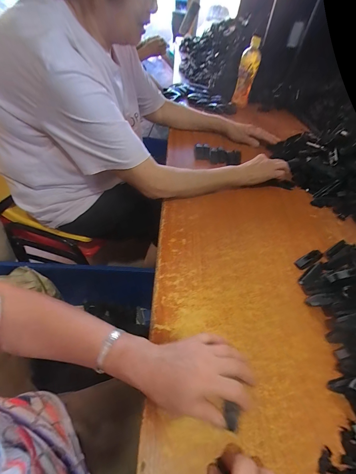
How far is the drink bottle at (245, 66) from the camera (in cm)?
88.5
